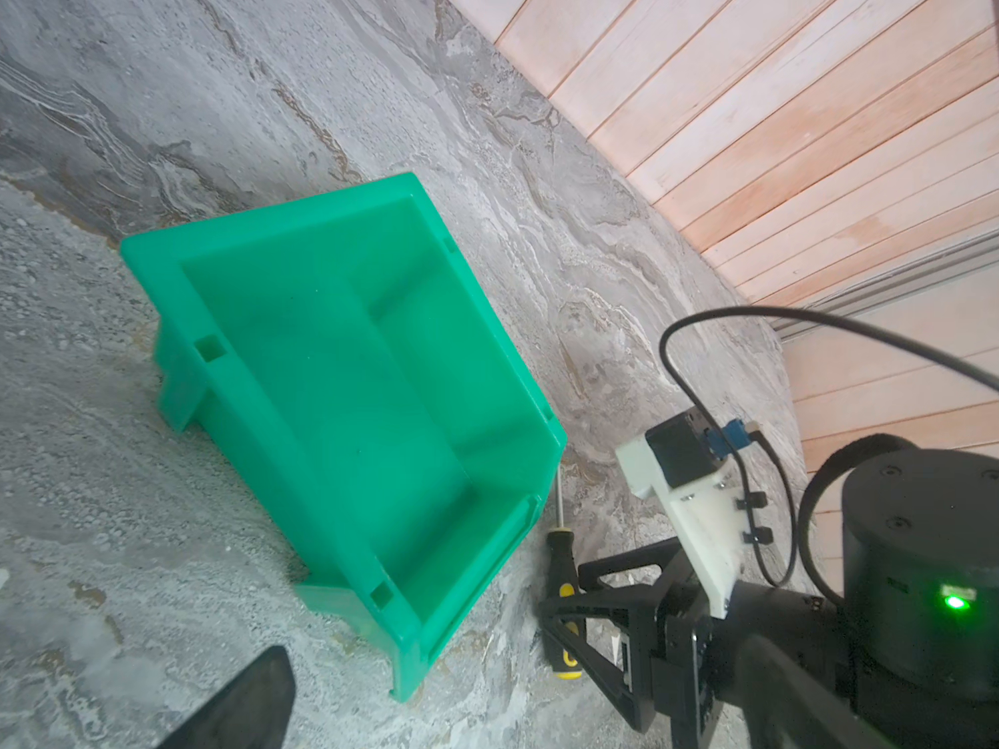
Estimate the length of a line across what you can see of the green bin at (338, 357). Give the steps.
True size ~ 17.5 cm
Opposite edges: (242, 212), (470, 608)
Size in pixels = sqrt((470 - 242)**2 + (608 - 212)**2) = 457 px
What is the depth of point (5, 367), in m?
0.16
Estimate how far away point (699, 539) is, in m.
0.21
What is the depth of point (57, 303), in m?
0.17
